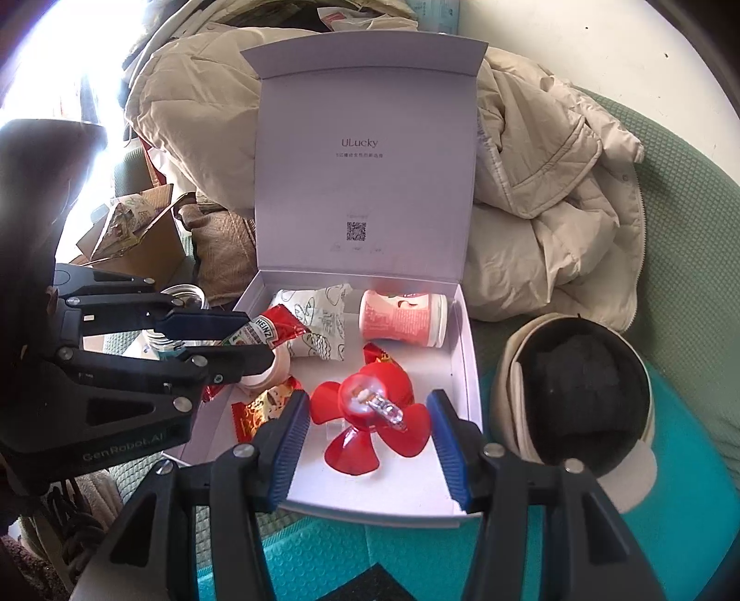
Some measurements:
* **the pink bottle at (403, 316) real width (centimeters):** 4.4
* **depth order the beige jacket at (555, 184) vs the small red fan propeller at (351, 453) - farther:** beige jacket
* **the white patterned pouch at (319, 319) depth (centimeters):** 26.0
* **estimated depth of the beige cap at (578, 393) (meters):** 0.175
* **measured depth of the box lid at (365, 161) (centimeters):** 24.1
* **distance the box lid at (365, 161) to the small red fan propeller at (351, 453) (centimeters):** 24.5
